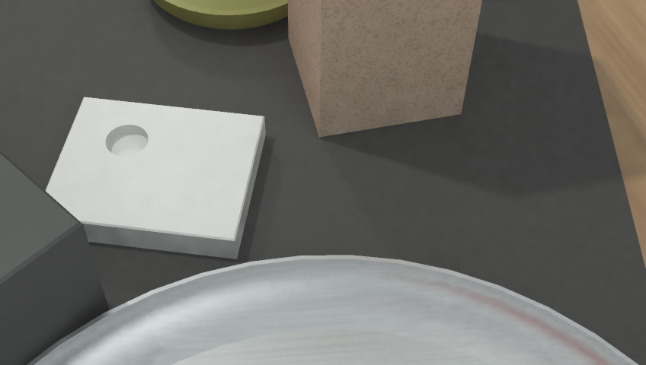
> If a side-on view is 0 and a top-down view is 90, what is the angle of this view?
Around 51 deg.
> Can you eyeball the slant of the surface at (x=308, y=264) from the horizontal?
Around 78 deg.
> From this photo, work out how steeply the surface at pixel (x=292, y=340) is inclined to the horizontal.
Around 0 deg.
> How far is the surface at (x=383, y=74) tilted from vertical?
Around 0 deg.
